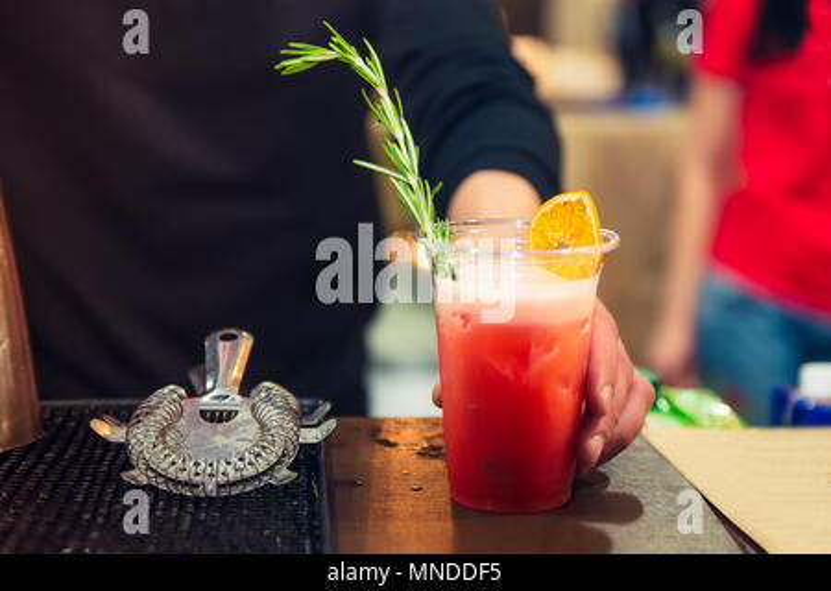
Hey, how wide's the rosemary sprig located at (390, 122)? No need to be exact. 30 mm
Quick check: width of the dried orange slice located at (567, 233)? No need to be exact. 36 mm
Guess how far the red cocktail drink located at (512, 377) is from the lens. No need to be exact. 589 mm
